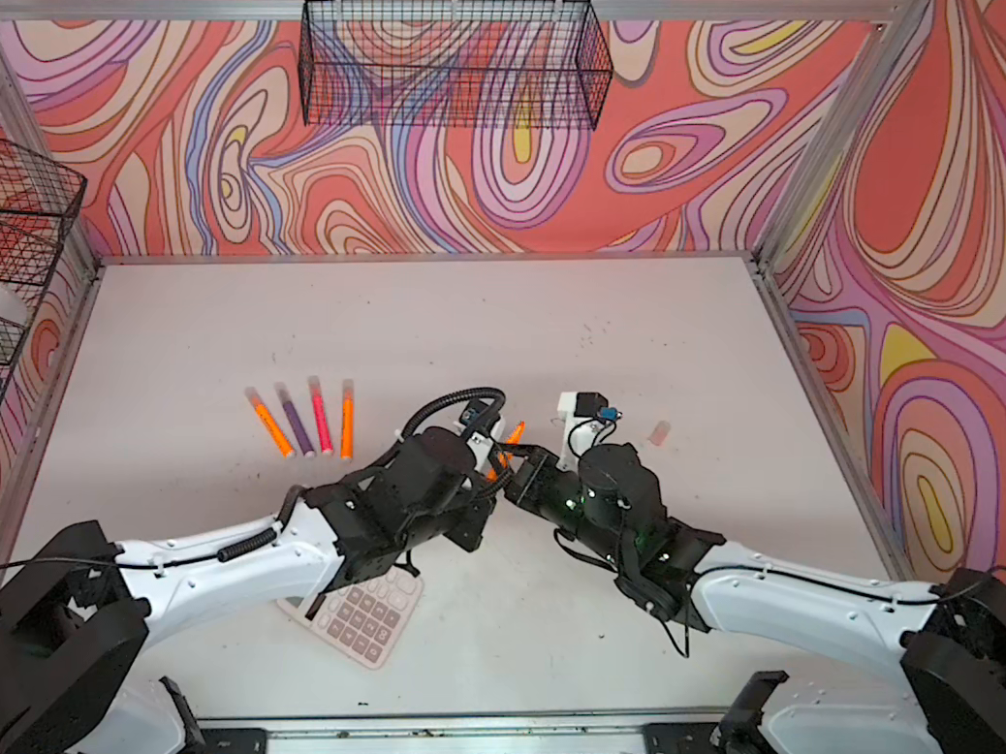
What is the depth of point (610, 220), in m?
1.232
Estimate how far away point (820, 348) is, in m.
1.140
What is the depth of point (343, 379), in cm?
107.0
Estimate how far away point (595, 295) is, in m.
1.217
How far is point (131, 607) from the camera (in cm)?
45.1
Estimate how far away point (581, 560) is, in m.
0.715
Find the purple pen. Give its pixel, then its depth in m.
(281, 392), 1.055 m
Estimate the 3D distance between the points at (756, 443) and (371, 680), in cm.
62.6
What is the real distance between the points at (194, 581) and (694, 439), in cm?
77.7
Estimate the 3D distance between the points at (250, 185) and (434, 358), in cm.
41.6
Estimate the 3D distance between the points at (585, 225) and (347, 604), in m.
0.756
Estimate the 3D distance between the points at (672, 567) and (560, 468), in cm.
15.7
